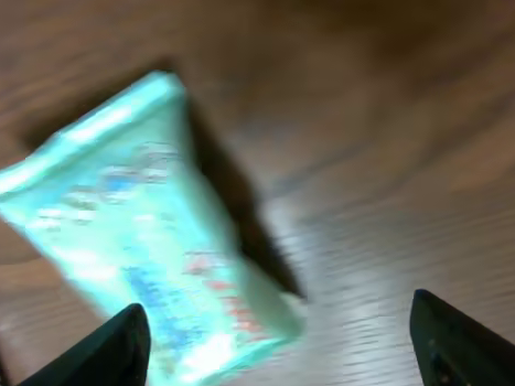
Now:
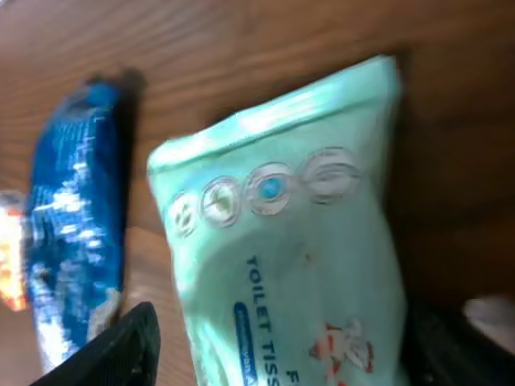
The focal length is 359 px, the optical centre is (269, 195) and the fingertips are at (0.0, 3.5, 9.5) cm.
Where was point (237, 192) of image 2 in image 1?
[91, 194]
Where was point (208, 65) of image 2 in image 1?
out of view
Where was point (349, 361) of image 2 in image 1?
[214, 266]
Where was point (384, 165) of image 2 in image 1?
[194, 147]
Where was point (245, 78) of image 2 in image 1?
[28, 106]
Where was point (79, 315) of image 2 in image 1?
out of view
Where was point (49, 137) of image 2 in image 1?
out of view
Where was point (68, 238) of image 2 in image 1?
out of view
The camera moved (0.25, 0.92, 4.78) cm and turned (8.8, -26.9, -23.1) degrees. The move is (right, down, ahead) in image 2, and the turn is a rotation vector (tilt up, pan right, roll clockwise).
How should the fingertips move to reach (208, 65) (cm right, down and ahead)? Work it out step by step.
Same point in image 1: out of view, so can't triangulate
Depth: about 13.9 cm
Right of the camera = (x - centre x) * depth / focal length = (208 - 269) * 13.9 / 359 = -2.4 cm
Down from the camera = (y - centre y) * depth / focal length = (65 - 195) * 13.9 / 359 = -5.0 cm
From the fingertips = (right, down, depth) - fingertips = (-2.4, -5.0, 13.9) - (0.0, 3.5, 9.5) = (-2.4, -8.5, 4.4) cm
Is that point where the fingertips would close? no
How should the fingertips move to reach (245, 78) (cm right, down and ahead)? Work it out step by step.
Same point in image 1: (28, 106)
Lens distortion: small
Corrected for the turn = (28, 106) rotated by (-8.8, 26.9, 23.1) degrees = (258, 130)
Disparity in y = 130 - 78 = 52 px
Pixels from centre = 130 - 195 = -65 px
Depth = (focal length * move down - pixels from centre * move ahead) / disparity = (359 * 0.92 - (-65) * 4.78) / 52 = (330.28 - (-310.7)) / 52 = 640.98 / 52 = 12.3 cm
Right of the camera = (x - centre x) * depth / focal length = (245 - 269) * 12.3 / 359 = -0.8 cm
Down from the camera = (y - centre y) * depth / focal length = (78 - 195) * 12.3 / 359 = -4.0 cm
From the fingertips = (right, down, depth) - fingertips = (-0.8, -4.0, 12.3) - (0.0, 3.5, 9.5) = (-0.8, -7.5, 2.8) cm
Is that point where the fingertips would close? no
